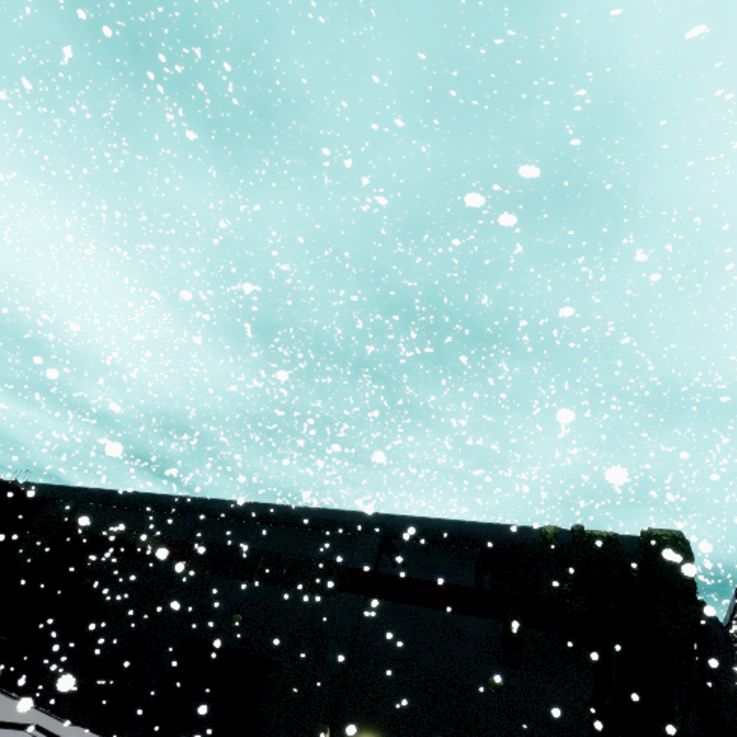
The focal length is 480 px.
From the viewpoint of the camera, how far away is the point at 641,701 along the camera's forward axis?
41.8 feet

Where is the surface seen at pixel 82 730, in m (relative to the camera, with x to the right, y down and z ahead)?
(-12.16, 15.52, 19.63)

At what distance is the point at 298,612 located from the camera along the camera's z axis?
19.3 m

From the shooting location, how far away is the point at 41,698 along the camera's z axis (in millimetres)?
22637

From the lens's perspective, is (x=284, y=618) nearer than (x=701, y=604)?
No

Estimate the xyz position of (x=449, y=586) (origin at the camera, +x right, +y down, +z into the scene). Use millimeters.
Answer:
(3028, 8286, 17287)

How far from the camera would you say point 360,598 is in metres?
18.3

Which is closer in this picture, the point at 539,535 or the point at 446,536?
the point at 539,535

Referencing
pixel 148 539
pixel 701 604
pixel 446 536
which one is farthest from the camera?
pixel 148 539

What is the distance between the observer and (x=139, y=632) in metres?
22.0

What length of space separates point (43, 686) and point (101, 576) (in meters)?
5.42

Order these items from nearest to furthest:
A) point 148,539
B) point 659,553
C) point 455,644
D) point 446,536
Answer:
1. point 659,553
2. point 455,644
3. point 446,536
4. point 148,539

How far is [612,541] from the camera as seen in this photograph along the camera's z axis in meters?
15.7

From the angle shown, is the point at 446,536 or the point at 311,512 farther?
the point at 311,512

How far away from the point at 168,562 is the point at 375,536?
11.6 meters

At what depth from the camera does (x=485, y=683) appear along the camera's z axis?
48.4 ft

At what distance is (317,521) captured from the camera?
70.8 ft

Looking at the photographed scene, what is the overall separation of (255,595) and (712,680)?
1696 centimetres

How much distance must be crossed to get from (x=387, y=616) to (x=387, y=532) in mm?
3312

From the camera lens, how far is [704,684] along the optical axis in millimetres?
13314

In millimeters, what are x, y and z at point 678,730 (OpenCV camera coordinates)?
(8392, 9850, 11925)

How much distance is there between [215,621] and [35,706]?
10277mm

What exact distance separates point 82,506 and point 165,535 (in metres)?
8.70
